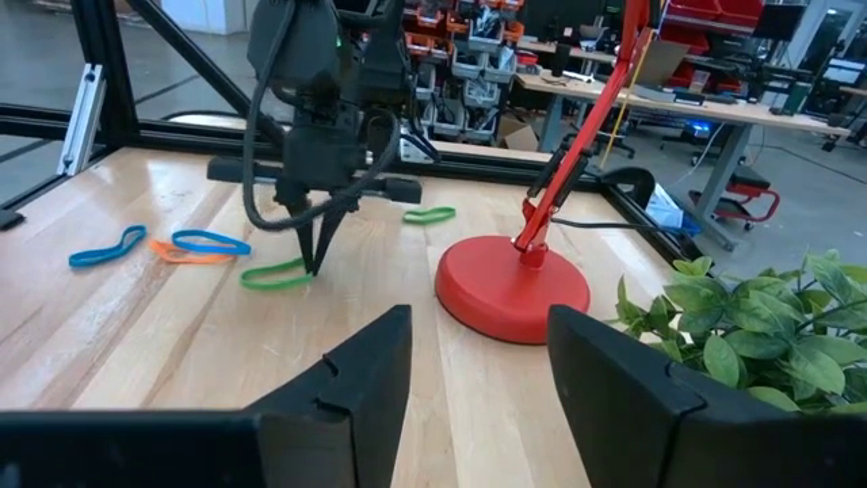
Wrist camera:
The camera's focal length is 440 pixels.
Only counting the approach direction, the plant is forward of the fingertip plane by 3.1 inches.
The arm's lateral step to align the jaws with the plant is 5.6 inches to the right.
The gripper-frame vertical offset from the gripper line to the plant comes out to 2.0 inches down.
